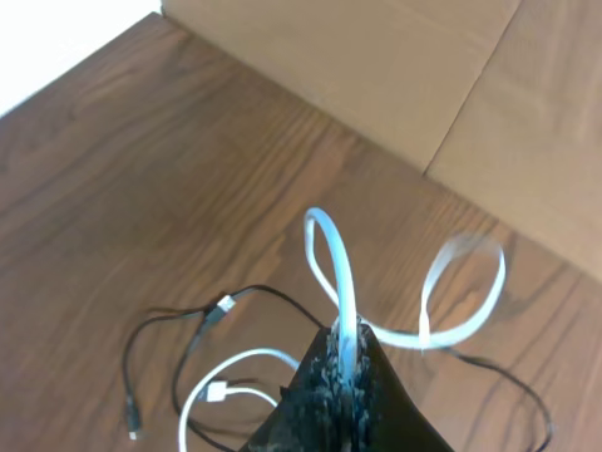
- Give me the direct distance from the point at (x=489, y=45) to the point at (x=59, y=261). [cm] Reply in plain English.
- Straight-line distance, the point at (x=489, y=45) to the point at (x=59, y=261): 42.5 centimetres.
- Quick one: depth of the point at (x=188, y=313)? [cm] Use a full sentence.
- The depth of the point at (x=188, y=313) is 38.5 centimetres.
- depth from camera for the point at (x=59, y=261)
[cm] Use a full sentence.
- The z-distance from the camera to the point at (x=59, y=261) is 40.4 centimetres.
- The point at (x=321, y=345) is it farther from camera than the point at (x=18, y=235)?
- No
- Depth reading at the point at (x=489, y=45)? [cm] Use a full sentence.
- From where the picture was taken, the point at (x=489, y=45) is about 30.1 centimetres away.
- Checking: how far is the point at (x=454, y=82) from my camera right now? [cm] Use a full sentence.
- The point at (x=454, y=82) appears at a camera distance of 34.3 centimetres.
- Please tell me the depth of the point at (x=349, y=139) as seen from the camera. [cm] Use a full sentence.
- The point at (x=349, y=139) is at a depth of 47.0 centimetres.
- How far does the point at (x=18, y=235) sit from the point at (x=349, y=139)? [cm] Use a full sentence.
- The direct distance between the point at (x=349, y=139) and the point at (x=18, y=235) works out to 35.1 centimetres.
